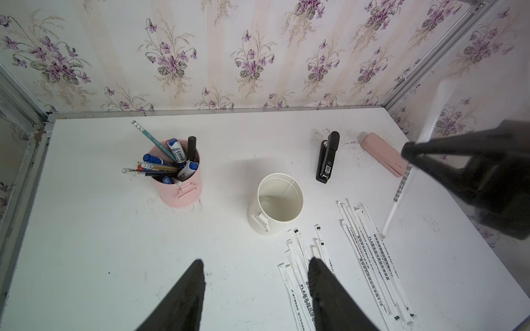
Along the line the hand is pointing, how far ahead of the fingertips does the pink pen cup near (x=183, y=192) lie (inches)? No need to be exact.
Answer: about 9 inches
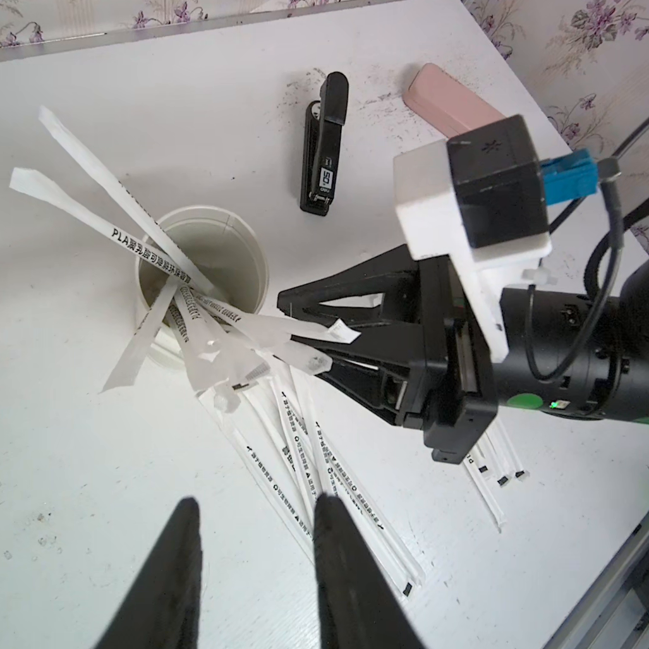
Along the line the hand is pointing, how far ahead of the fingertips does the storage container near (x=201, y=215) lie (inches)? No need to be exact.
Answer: about 9 inches
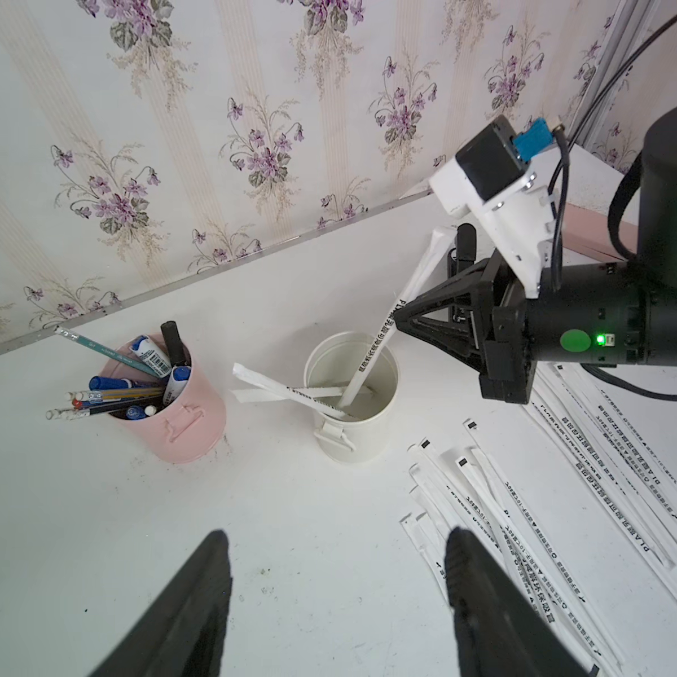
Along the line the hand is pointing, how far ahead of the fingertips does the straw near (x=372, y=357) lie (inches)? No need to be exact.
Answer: about 10 inches
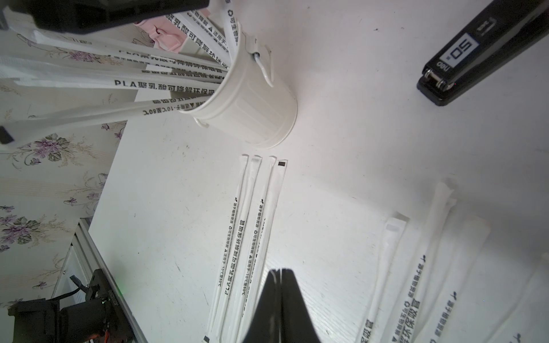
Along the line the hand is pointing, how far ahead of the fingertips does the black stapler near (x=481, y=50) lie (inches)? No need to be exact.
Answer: about 4 inches
